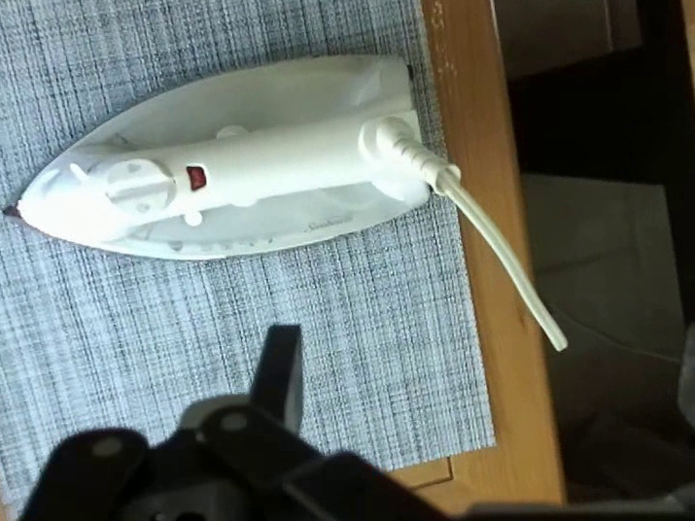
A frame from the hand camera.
Query: Need depth of the round white dial from the camera. In meters, please. Answer "n/a" if you can't see it.
Result: Its depth is about 0.331 metres.
Query: How far is the surface at [211, 205] from me, looking through this camera? In meters, please.
Result: 0.344 metres, roughly.
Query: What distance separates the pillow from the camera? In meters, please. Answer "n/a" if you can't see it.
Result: n/a
Query: Please give distance of the surface at [146, 157] from the surface at [238, 82]. In meters, please.
Result: Close to 0.099 metres.
